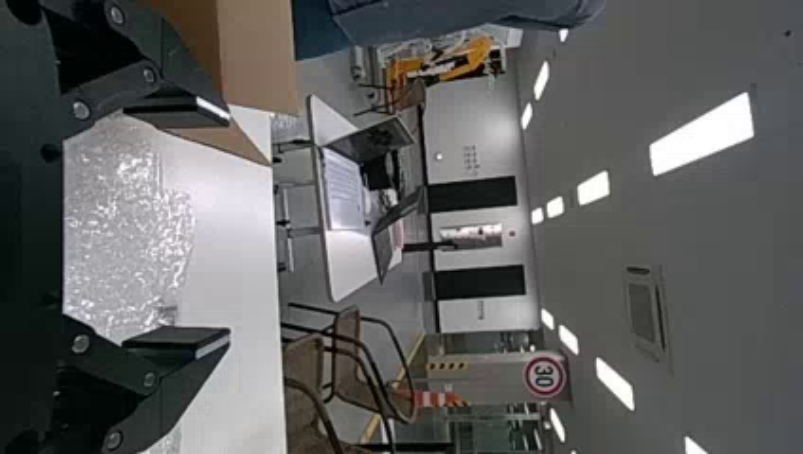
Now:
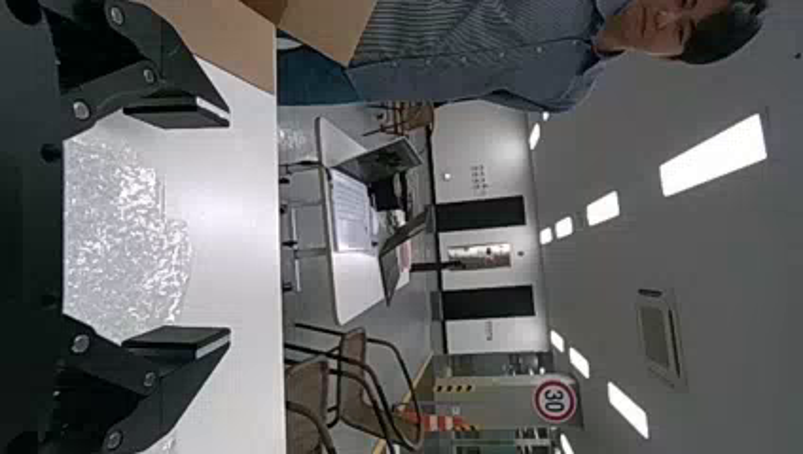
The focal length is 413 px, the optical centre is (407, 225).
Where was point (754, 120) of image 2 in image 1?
[743, 98]
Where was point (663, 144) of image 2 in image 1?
[652, 124]
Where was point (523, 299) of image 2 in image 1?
[514, 279]
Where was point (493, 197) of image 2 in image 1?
[485, 178]
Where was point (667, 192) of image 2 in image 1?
[657, 171]
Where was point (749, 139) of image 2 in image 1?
[737, 117]
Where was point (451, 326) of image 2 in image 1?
[444, 305]
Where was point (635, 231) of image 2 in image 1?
[625, 211]
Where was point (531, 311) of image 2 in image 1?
[522, 290]
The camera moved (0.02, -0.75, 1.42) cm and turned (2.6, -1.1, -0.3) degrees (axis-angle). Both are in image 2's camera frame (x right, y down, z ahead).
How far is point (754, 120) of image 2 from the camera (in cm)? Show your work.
Same point in image 1: (743, 98)
Lens distortion: small
With the camera's turn undone = (743, 98) rotated by (-2.6, 1.1, 0.3) degrees = (753, 118)
Parallax in y = 118 - 120 = -2 px, too small to triangulate
Estimated depth ≈ 225.6 cm
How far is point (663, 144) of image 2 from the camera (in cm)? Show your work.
Same point in image 1: (652, 124)
Lens distortion: small
With the camera's turn undone = (652, 124) rotated by (-2.6, 1.1, 0.3) degrees = (661, 144)
Parallax in x = 661 - 663 = -2 px, too small to triangulate
Estimated depth ≈ 340.6 cm
